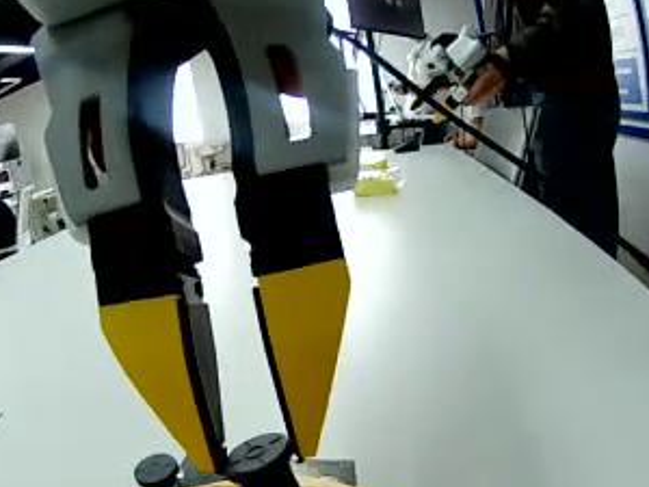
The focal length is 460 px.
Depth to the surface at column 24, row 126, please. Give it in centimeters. 535.3 cm
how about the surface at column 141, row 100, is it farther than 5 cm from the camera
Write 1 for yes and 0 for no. 1
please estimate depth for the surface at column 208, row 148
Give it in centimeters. 528.2 cm
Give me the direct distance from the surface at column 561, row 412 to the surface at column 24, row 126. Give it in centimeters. 697.5 cm
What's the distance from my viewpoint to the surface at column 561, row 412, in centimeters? 23.4 cm
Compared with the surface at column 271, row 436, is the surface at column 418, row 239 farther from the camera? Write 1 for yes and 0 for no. 1
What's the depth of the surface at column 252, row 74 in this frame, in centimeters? 10.9 cm
